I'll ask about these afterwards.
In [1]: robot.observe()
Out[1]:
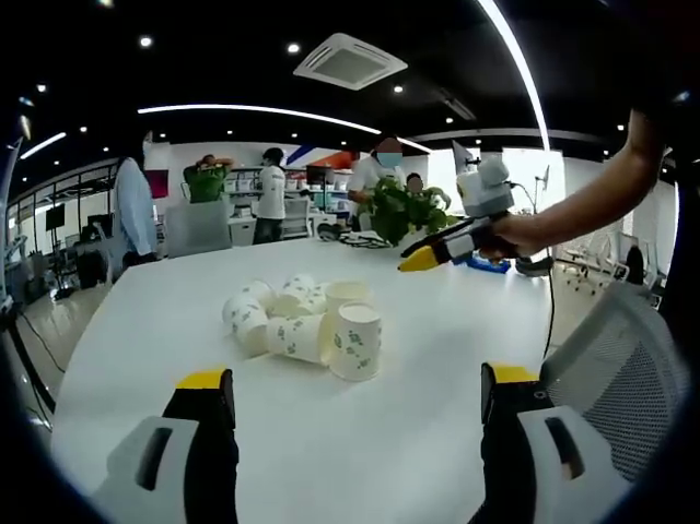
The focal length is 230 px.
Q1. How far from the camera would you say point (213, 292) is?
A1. 0.507 m

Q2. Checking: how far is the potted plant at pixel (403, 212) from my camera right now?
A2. 0.786 m

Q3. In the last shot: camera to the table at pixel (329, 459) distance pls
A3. 0.154 m

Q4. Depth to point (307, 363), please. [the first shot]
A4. 0.295 m

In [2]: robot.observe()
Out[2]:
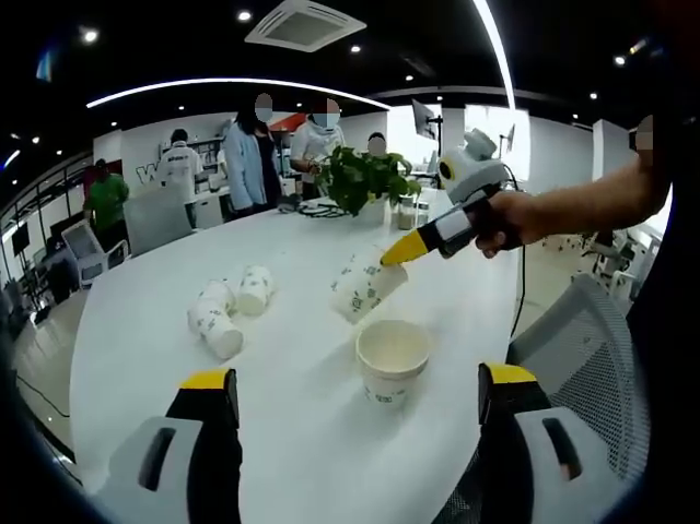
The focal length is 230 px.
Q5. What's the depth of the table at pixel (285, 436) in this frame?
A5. 0.196 m

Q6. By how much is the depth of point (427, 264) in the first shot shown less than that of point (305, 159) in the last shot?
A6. 1.220 m

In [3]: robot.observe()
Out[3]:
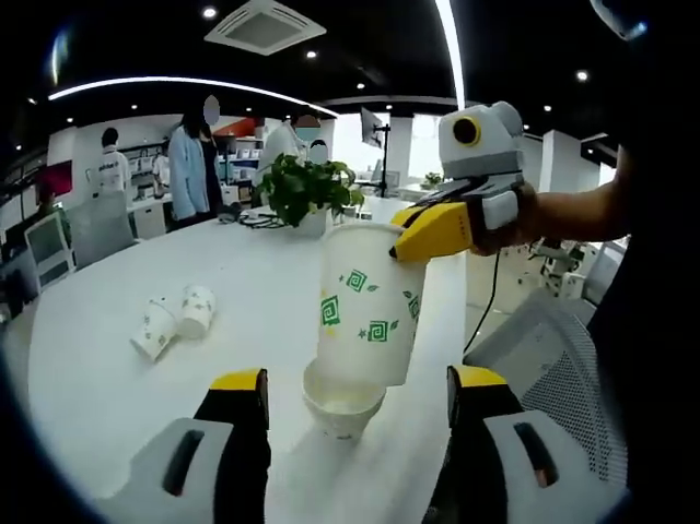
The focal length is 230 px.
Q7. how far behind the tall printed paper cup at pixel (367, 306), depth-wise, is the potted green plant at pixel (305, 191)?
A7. 0.603 m

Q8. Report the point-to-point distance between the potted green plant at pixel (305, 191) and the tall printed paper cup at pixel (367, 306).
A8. 0.675 m

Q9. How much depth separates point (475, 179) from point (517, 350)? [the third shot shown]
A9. 0.074 m

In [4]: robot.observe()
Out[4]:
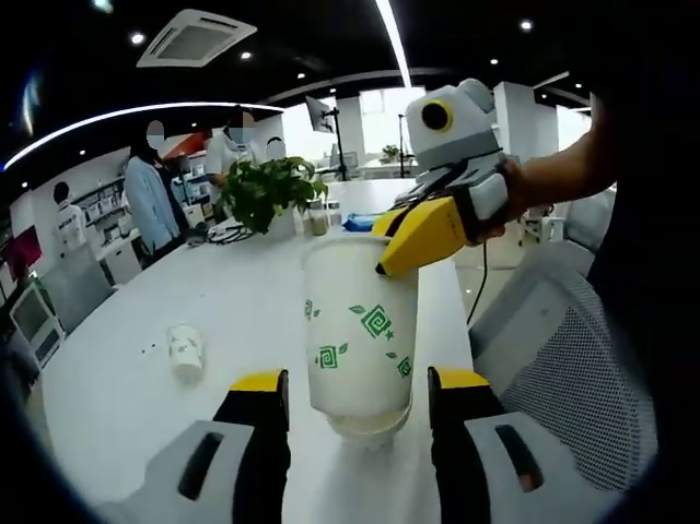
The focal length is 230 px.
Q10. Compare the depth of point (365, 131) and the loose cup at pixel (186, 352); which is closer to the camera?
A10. the loose cup at pixel (186, 352)

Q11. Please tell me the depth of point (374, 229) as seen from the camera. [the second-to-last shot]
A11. 0.120 m

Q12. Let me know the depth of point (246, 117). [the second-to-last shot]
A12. 4.721 m

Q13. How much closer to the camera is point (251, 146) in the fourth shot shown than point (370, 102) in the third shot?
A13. 3.389 m

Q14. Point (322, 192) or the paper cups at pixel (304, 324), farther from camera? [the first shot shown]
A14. point (322, 192)

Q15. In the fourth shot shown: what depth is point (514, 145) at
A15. 3.362 m

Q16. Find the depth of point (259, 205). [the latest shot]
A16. 0.675 m

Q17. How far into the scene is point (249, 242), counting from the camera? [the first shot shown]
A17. 2.687 m

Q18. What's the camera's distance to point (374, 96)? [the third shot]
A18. 4.415 m

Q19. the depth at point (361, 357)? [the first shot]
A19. 0.261 m

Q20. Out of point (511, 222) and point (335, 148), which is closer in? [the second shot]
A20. point (511, 222)

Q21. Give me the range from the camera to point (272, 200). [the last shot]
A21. 0.688 m

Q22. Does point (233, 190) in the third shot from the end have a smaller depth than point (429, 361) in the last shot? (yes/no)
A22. no

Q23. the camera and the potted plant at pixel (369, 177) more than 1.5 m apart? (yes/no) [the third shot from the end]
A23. no

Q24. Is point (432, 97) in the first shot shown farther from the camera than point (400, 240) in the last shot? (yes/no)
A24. yes

